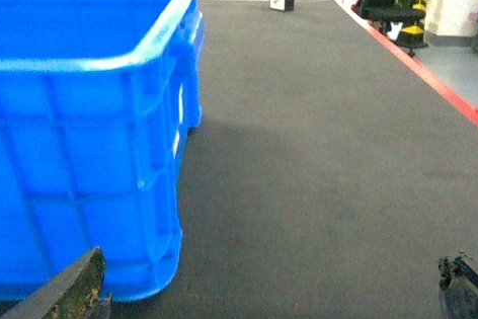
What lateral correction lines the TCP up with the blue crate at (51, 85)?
9.7 centimetres left.

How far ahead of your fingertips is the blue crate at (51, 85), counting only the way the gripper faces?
10.5 centimetres.

